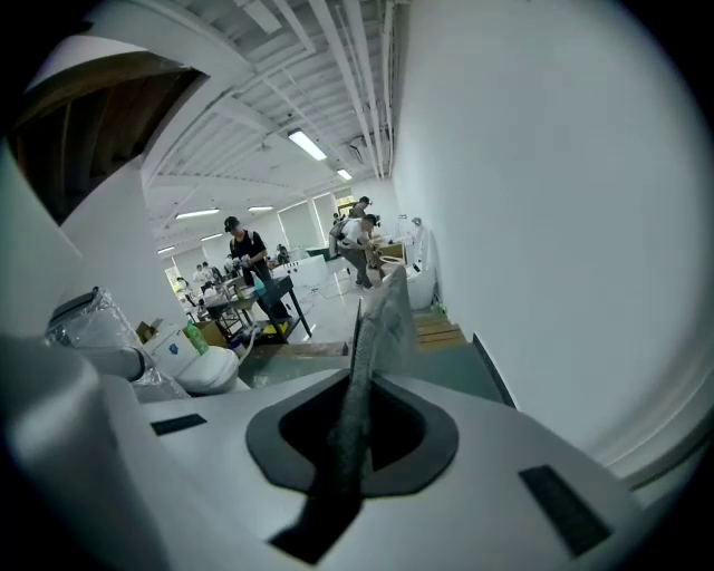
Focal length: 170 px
In the comparison between point 379,184 and point 286,328, the closer to the camera is point 286,328.
Comparing point 202,235 and point 490,204, the smaller distance from the camera belongs to point 490,204.
Comparing point 231,161 and point 494,234, the smaller distance from the camera belongs to point 494,234.
Along the camera's viewing axis, point 481,267 is 82 centimeters out.
distance from point 379,184 to point 481,267 is roughly 427 centimeters
